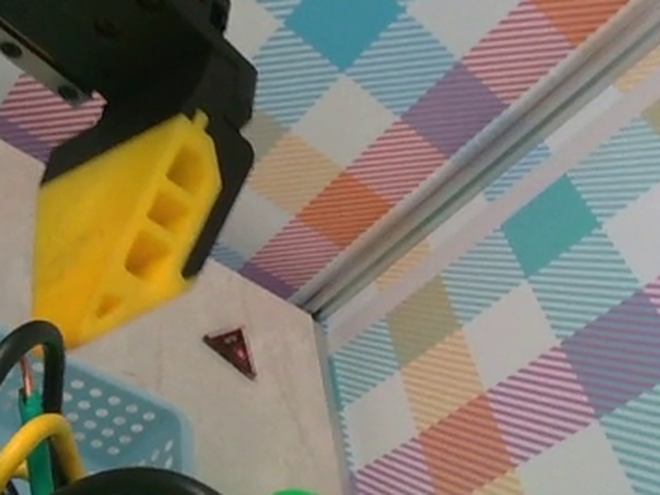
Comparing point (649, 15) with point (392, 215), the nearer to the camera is point (649, 15).
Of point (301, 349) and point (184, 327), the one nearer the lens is point (184, 327).
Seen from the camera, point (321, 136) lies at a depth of 0.828 m.
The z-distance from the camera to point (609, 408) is 0.630 m.
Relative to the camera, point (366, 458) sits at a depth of 0.797 m.
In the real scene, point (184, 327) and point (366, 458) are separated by 0.252 m, point to point.
